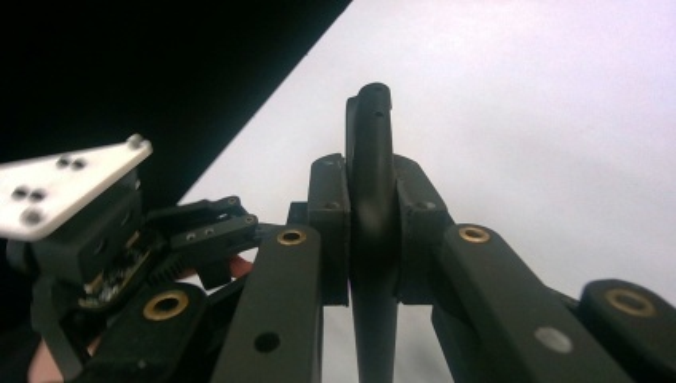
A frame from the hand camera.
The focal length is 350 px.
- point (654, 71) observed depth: 24.0 centimeters
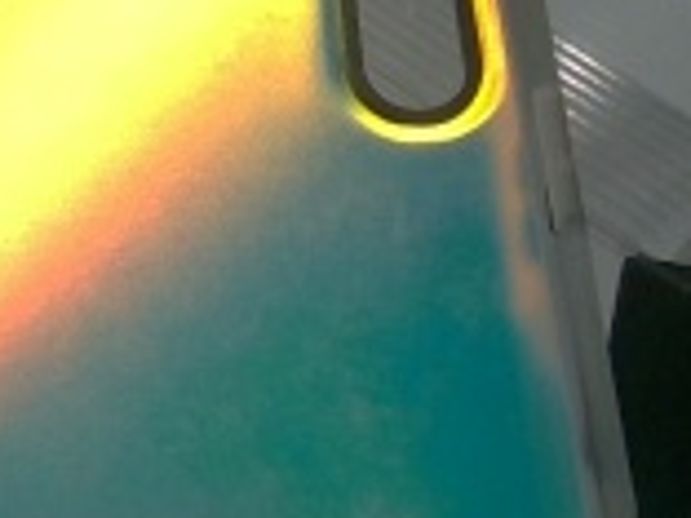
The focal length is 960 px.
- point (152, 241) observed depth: 8.9 centimeters
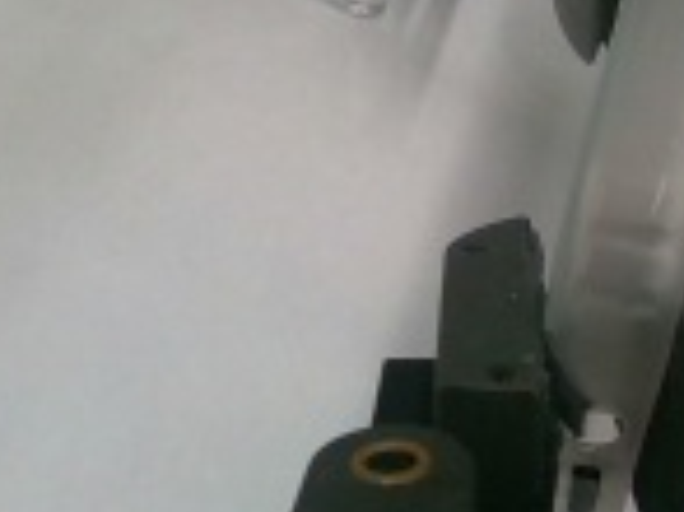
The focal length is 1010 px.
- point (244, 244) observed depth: 25.6 centimeters
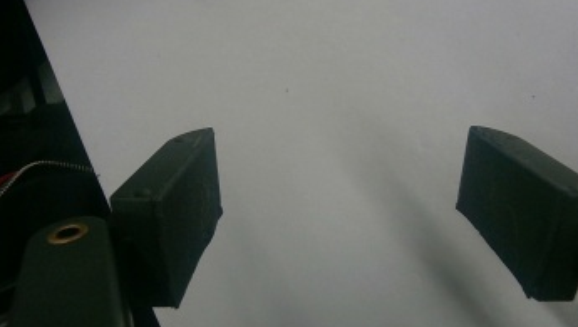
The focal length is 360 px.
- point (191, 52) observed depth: 22.2 centimeters
